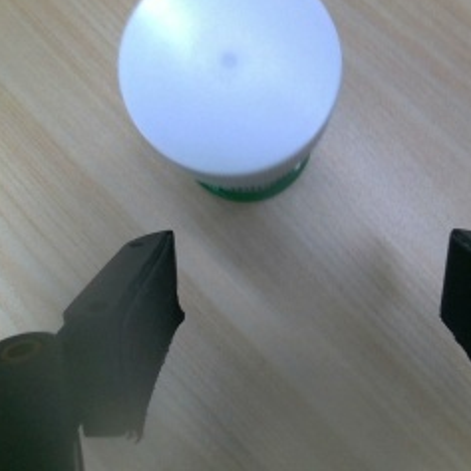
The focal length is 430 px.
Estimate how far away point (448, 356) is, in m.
0.134
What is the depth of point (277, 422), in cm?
13.4
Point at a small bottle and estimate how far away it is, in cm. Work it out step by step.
Pixel: (229, 66)
Endpoints: (124, 97), (334, 97)
Size in the image = 334 - 124 = 210 px
Physical size: about 3.8 cm
Depth = focal length * physical size / size in the image = 430 * 3.8 / 210 = 7.8 cm
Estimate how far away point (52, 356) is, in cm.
6.2
